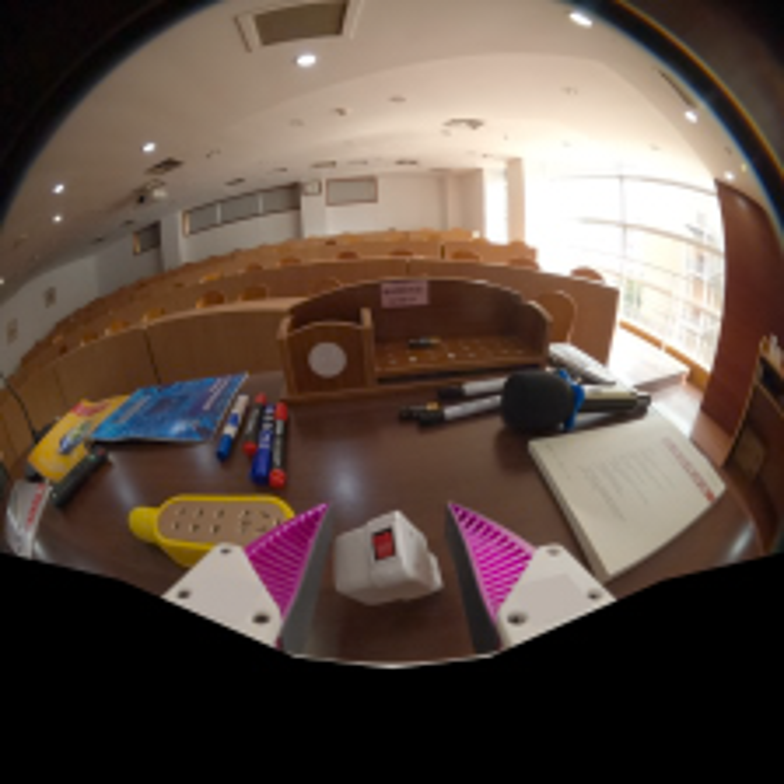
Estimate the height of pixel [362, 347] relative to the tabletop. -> 7.1 centimetres
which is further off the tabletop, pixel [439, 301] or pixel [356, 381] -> pixel [439, 301]
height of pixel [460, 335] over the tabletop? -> 4.3 centimetres
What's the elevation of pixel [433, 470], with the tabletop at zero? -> 0.0 centimetres
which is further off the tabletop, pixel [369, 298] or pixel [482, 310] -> pixel [369, 298]
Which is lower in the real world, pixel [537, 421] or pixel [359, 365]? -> pixel [537, 421]
